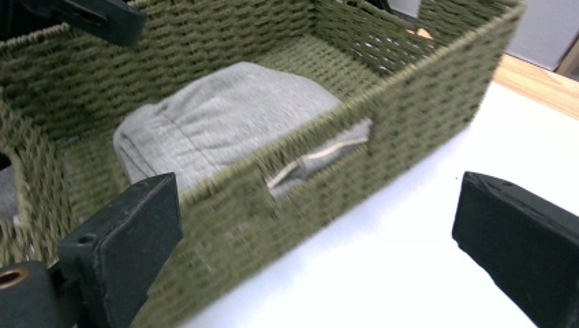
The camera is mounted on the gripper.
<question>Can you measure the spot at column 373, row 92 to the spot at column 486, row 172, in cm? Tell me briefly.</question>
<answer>I'd say 17.0 cm.</answer>
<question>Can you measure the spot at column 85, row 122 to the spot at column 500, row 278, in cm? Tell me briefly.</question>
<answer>I'd say 39.0 cm.</answer>
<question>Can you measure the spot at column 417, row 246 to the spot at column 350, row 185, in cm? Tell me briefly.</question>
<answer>I'd say 7.3 cm.</answer>
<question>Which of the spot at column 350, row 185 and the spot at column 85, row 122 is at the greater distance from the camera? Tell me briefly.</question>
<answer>The spot at column 85, row 122 is more distant.</answer>
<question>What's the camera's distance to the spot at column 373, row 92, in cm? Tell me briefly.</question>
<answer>It's roughly 17.1 cm from the lens.</answer>
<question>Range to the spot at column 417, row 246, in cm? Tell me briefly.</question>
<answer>Depth: 23.2 cm.</answer>
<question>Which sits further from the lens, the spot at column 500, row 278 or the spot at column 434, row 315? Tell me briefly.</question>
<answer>the spot at column 434, row 315</answer>
